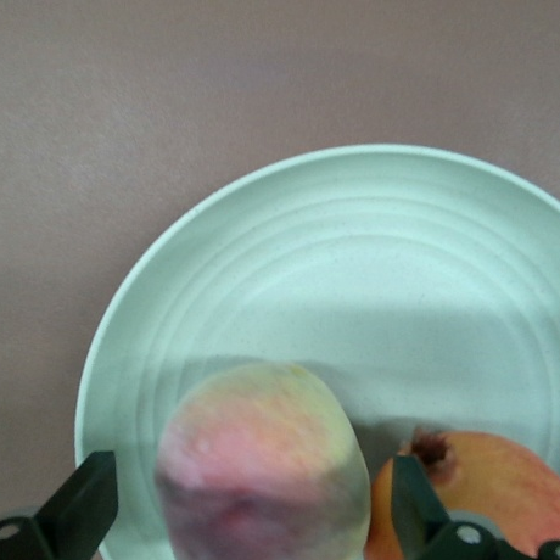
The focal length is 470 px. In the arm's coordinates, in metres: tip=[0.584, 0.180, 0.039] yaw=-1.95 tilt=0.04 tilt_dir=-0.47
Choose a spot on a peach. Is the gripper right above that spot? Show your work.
Peach: at (263, 480)
Going straight down, the gripper lands at: (258, 465)
Error right in the picture ≈ 0.003 m
Error up in the picture ≈ 0.008 m (as if seen from straight overhead; perspective puts the point's pixel below the landing spot)
Picture right, in the arm's axes = (cos(yaw), sin(yaw)) = (cos(-1.95), sin(-1.95)) = (-0.370, -0.929)
Picture up, in the arm's axes = (-sin(yaw), cos(yaw)) = (0.929, -0.370)
Move = error right × picture right + error up × picture up = 0.003 × (-0.370, -0.929) + 0.008 × (0.929, -0.370) = (0.006, -0.006) m
Target = tip + move = (0.584, 0.180) + (0.006, -0.006) = (0.590, 0.174) m
Distance to move = √(0.006² + (-0.006)²) = 0.008 m
Lined up (within 0.02 m)? 0.008 < 0.02, so yes
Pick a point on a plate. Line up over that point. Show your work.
Plate: at (434, 285)
Going straight down, the gripper lands at: (258, 465)
Error right in the picture ≈ 0.072 m
Error up in the picture ≈ 0.060 m
Picture right, in the arm's axes = (cos(yaw), sin(yaw)) = (cos(-1.95), sin(-1.95)) = (-0.370, -0.929)
Picture up, in the arm's axes = (-sin(yaw), cos(yaw)) = (0.929, -0.370)
Move = error right × picture right + error up × picture up = 0.072 × (-0.370, -0.929) + 0.060 × (0.929, -0.370) = (0.029, -0.089) m
Target = tip + move = (0.584, 0.180) + (0.029, -0.089) = (0.613, 0.091) m
Distance to move = √(0.029² + (-0.089)²) = 0.094 m
Lined up before the move (within 0.02 m)? 0.094 ≥ 0.02, so no
